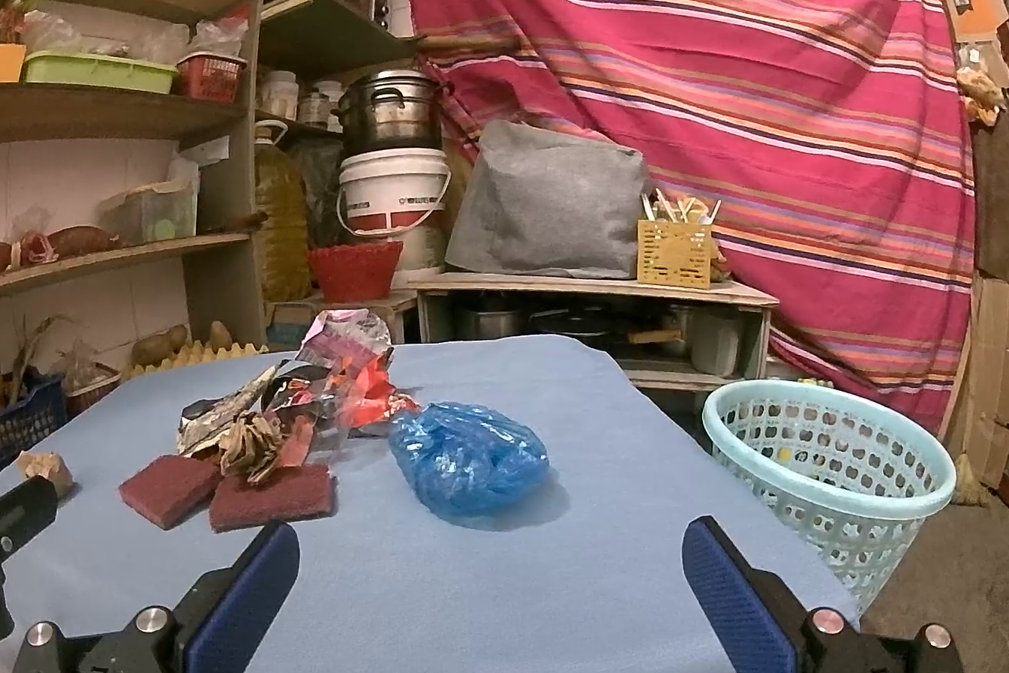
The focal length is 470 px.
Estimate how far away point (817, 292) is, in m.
1.02
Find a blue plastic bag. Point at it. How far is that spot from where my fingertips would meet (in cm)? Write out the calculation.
Where the fingertips would meet: at (489, 521), depth ≈ 12.9 cm
Blue plastic bag: at (463, 459), depth ≈ 25.9 cm
Ahead = object depth - fingertip depth = 25.9 - 12.9 = 13.0 cm
Right of the fingertips ≈ -1.3 cm
Down from the fingertips ≈ 0.0 cm
Distance = √(ahead² + right² + down²) = √(13.0² + (-1.3)² + 0.0²) = 13.1 cm
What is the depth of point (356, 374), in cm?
43.3
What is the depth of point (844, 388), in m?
1.10
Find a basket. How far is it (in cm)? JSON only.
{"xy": [351, 273], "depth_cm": 94.8}
